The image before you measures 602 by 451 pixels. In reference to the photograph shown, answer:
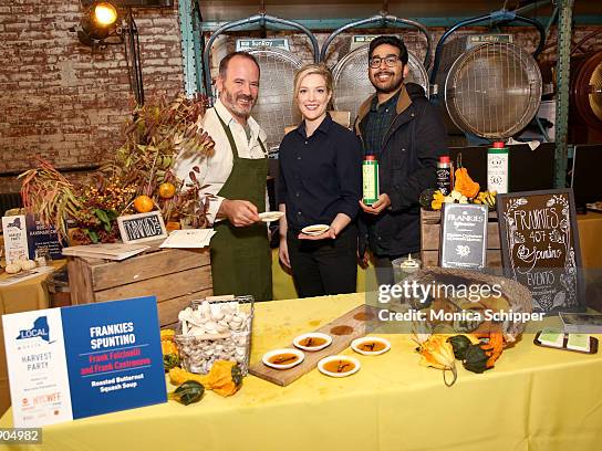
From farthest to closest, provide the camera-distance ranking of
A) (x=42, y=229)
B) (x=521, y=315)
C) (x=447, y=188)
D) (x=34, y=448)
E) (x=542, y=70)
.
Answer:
(x=542, y=70) → (x=42, y=229) → (x=447, y=188) → (x=521, y=315) → (x=34, y=448)

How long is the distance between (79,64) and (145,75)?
0.77m

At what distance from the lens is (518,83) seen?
3812 millimetres

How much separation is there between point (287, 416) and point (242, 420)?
0.39 ft

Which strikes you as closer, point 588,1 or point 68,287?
point 68,287

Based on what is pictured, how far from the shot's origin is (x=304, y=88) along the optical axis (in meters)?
2.38

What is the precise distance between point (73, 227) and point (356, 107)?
7.80ft

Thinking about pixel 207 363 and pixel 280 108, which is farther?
pixel 280 108

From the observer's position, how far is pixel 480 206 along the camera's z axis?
175cm

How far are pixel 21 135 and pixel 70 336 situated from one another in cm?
521

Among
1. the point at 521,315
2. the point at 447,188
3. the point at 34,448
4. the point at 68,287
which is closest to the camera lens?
the point at 34,448

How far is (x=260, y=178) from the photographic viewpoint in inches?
102

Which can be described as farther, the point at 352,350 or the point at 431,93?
the point at 431,93

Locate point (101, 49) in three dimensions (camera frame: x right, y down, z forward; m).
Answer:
(-2.27, -2.01, 5.42)

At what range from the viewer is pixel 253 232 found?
2.58 m

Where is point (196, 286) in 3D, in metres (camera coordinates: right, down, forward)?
(-0.39, 0.23, 1.77)

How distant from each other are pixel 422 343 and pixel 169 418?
77cm

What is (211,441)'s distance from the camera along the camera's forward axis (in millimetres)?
1260

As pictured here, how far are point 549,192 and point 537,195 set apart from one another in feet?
0.16

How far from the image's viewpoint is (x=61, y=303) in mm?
2282

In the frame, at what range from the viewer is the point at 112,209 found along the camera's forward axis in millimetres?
1766

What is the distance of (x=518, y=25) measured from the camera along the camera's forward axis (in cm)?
536

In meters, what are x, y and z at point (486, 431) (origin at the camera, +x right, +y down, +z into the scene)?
(0.54, 0.60, 1.37)
